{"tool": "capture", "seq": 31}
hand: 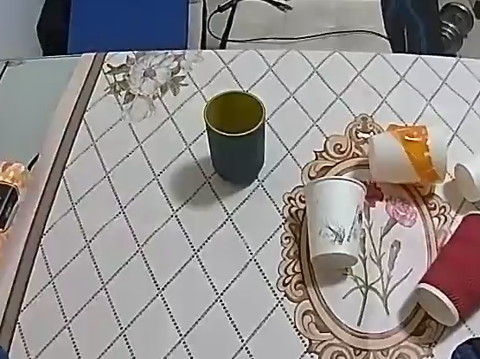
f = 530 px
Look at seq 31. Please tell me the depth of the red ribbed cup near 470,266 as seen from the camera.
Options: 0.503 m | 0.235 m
0.503 m
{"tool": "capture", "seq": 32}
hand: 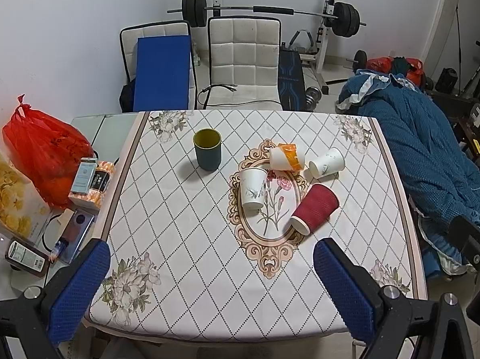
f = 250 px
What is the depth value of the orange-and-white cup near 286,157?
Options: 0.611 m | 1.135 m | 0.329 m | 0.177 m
0.611 m
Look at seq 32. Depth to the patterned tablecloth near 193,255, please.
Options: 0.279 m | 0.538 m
0.538 m
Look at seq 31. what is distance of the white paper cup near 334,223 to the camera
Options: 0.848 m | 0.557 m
0.557 m
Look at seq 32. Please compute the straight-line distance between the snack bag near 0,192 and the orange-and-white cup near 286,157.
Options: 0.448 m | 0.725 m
0.725 m
